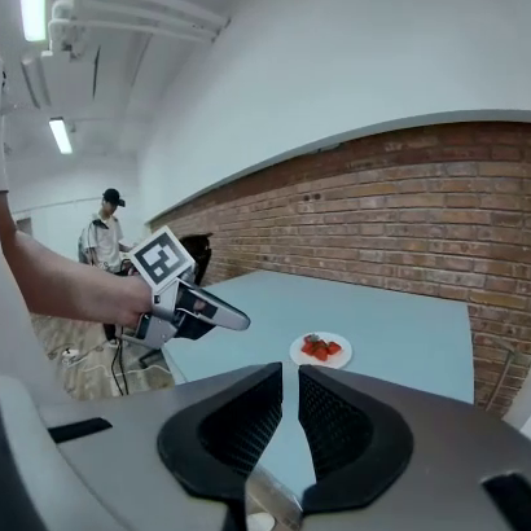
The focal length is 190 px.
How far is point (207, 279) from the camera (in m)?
1.996
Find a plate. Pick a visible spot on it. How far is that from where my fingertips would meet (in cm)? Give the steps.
Where the fingertips would meet: at (277, 358), depth ≈ 10.7 cm
Plate: at (306, 356), depth ≈ 43.4 cm
Ahead = object depth - fingertip depth = 43.4 - 10.7 = 32.7 cm
Right of the fingertips ≈ 4.7 cm
Down from the fingertips ≈ 16.0 cm
Total distance = √(ahead² + right² + down²) = √(32.7² + 4.7² + 16.0²) = 36.7 cm
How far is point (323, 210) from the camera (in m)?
0.934
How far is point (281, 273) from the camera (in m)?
1.182
